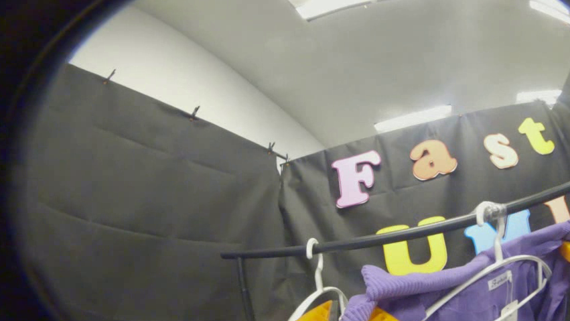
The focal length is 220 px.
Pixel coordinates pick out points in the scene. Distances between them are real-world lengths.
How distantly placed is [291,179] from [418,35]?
2034 mm

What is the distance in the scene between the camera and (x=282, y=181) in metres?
1.384

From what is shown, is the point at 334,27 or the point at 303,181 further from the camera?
the point at 334,27

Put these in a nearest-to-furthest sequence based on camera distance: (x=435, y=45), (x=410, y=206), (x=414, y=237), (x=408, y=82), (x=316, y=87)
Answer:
(x=414, y=237) < (x=410, y=206) < (x=435, y=45) < (x=408, y=82) < (x=316, y=87)

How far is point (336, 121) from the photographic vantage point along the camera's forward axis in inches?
123.38

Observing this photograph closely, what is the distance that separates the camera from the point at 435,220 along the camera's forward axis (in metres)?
0.690

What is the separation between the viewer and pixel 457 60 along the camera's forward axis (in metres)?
1.567

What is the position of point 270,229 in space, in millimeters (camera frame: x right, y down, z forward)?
(-95, 428, 1136)

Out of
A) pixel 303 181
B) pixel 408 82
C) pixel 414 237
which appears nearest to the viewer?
pixel 414 237

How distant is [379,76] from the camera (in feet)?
7.194

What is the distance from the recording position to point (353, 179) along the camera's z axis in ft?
3.502

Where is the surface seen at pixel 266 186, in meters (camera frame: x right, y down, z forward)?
(-0.115, 0.180, 1.320)

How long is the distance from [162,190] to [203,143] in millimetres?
379

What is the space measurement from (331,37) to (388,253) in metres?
2.207

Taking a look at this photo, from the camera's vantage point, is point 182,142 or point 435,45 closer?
point 182,142

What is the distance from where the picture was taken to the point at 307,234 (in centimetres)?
102.7

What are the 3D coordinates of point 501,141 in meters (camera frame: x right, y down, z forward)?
(1.065, -0.168, 0.665)

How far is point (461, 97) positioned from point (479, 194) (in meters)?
2.269

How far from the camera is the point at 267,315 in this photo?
2.463ft

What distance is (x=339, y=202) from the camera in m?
1.029

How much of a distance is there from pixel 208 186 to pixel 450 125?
4.358 ft

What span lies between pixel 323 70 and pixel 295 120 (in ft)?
3.116

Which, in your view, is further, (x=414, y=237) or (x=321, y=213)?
(x=321, y=213)
